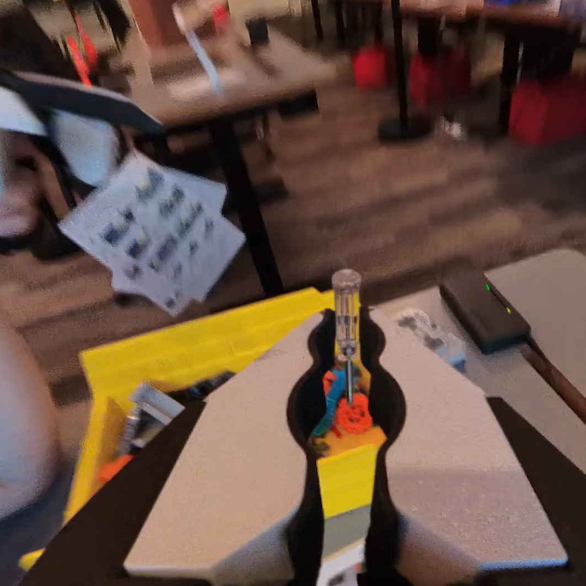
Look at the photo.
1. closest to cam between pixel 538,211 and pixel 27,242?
pixel 27,242
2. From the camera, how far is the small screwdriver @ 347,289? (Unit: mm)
138
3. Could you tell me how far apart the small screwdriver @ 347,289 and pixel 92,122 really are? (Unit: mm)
253
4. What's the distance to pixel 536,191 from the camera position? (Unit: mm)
2172
